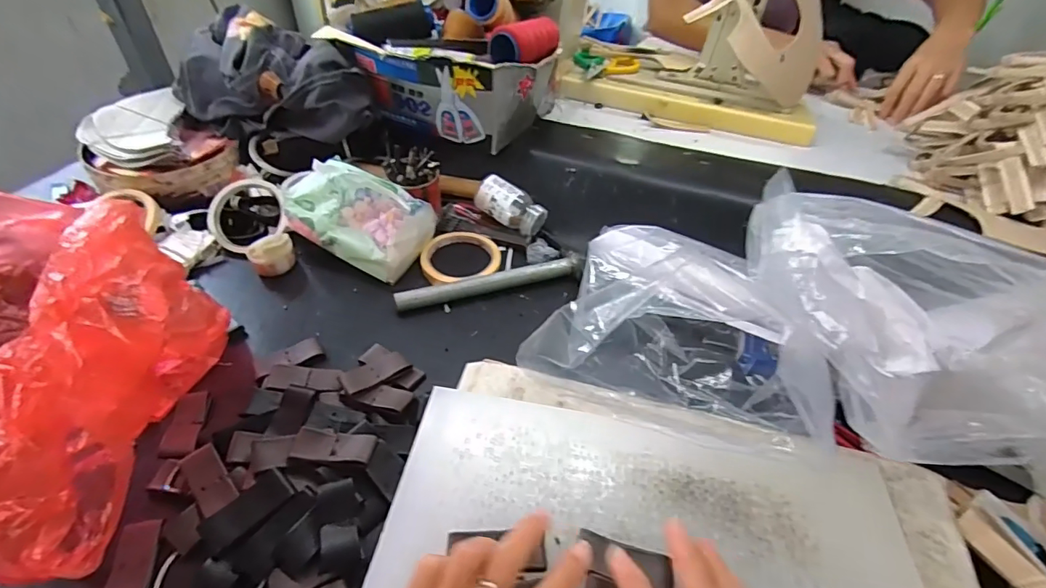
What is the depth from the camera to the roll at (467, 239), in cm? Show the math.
Edges: (419, 264), (498, 247)
Actual span across the line of sight ≈ 9.7 cm
Apparent span = √((498 − 419)² + (264 − 247)²) = 81 px
Focal length ≈ 490 px
Distance = focal length × actual span / apparent span = 490 × 9.7 / 81 = 58.7 cm
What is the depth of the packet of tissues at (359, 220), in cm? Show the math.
Edges: (285, 179), (417, 257)
Actual span across the line of sight ≈ 17.8 cm
Apparent span = √((417 − 285)² + (257 − 179)²) = 153 px
Distance = focal length × actual span / apparent span = 490 × 17.8 / 153 = 57.0 cm
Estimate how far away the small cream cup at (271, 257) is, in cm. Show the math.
Edges: (247, 259), (293, 243)
Actual span across the line of sight ≈ 5.5 cm
Apparent span = √((293 − 247)² + (259 − 243)²) = 49 px
Distance = focal length × actual span / apparent span = 490 × 5.5 / 49 = 55.0 cm
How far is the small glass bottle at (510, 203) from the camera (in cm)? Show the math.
Edges: (478, 187), (542, 225)
Actual span across the line of sight ≈ 9.5 cm
Apparent span = √((542 − 478)² + (225 − 187)²) = 74 px
Distance = focal length × actual span / apparent span = 490 × 9.5 / 74 = 62.9 cm
